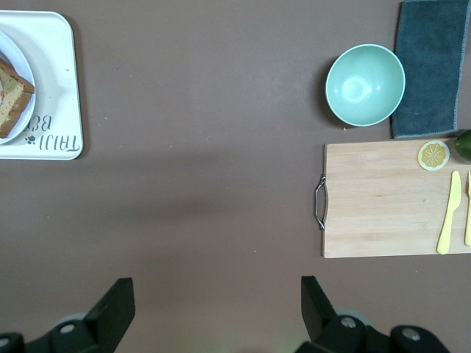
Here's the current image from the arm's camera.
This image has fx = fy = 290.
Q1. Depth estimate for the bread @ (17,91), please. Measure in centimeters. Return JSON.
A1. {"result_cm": 50}

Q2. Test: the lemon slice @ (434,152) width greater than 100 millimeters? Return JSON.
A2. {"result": false}

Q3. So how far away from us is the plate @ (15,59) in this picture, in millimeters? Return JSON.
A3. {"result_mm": 526}

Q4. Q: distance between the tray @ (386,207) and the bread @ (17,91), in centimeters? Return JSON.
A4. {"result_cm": 72}

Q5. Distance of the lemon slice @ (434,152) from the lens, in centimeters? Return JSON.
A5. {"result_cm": 53}

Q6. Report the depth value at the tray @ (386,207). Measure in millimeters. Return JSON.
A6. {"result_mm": 562}

